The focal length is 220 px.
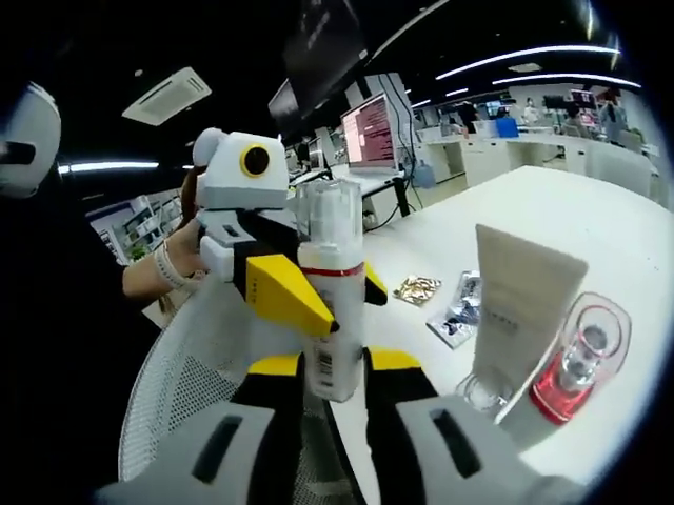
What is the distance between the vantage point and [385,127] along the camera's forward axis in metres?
0.519

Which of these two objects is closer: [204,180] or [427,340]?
[204,180]

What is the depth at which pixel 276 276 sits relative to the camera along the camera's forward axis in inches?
3.61

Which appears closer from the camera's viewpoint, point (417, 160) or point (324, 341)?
point (324, 341)

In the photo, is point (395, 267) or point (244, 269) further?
point (395, 267)

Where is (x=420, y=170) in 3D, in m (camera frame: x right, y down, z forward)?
(1.373, -1.293, 3.189)

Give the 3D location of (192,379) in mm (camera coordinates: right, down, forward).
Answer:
(-136, 122, 153)

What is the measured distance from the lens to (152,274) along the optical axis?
0.202m

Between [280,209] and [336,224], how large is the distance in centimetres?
11.7

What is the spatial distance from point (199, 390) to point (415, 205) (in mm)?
2891

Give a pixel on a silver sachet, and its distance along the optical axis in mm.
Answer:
(458, 309), 264 mm

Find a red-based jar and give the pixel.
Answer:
(580, 358)

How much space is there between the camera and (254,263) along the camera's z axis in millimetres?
96

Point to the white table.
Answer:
(549, 210)

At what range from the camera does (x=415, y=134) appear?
325.2 cm

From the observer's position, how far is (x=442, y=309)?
28.0 centimetres

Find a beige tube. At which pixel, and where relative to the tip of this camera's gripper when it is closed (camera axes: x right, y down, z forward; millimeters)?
(510, 317), offset (75, -23, -48)

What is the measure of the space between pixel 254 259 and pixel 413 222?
54.7 centimetres

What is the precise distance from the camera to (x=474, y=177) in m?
2.390

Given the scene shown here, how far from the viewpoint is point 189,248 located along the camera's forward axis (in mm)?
192

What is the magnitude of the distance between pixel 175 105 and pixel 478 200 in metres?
3.220

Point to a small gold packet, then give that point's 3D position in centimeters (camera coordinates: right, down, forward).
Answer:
(417, 287), at (13.6, 5.9, 34.3)
